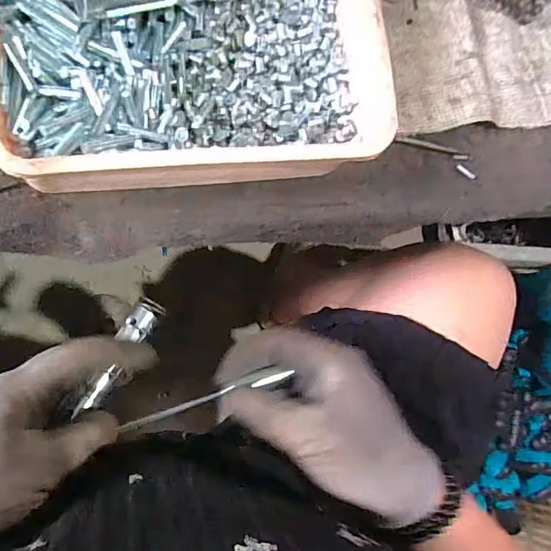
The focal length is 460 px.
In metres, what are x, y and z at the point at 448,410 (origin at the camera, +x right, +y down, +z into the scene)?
(0.130, 0.111, 0.387)

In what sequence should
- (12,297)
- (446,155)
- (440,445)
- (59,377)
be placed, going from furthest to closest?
(12,297) > (440,445) > (446,155) > (59,377)

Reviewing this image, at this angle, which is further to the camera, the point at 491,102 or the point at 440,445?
the point at 440,445

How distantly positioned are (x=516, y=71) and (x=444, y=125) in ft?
0.247

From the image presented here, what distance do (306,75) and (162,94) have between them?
0.085 m

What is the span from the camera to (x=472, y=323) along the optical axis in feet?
1.349

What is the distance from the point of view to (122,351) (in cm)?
24.7

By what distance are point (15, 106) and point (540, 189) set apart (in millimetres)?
319

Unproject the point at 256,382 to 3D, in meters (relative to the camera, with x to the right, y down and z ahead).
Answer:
(-0.014, 0.066, 0.273)

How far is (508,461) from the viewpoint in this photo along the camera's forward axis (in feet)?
2.394

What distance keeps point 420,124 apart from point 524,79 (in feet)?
0.280

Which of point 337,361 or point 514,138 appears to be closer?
point 337,361

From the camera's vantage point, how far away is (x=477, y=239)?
107.6cm

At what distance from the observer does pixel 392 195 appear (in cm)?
31.1

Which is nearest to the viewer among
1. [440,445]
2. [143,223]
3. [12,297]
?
[143,223]

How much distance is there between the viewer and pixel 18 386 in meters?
0.205

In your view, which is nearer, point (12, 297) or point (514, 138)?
point (514, 138)

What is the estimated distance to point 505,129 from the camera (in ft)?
1.127

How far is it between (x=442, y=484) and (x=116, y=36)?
29.2 centimetres

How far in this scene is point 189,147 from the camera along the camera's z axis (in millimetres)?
248

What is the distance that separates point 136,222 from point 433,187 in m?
0.186

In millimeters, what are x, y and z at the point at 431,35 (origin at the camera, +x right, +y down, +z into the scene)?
(89, -144, 340)

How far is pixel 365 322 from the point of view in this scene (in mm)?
417
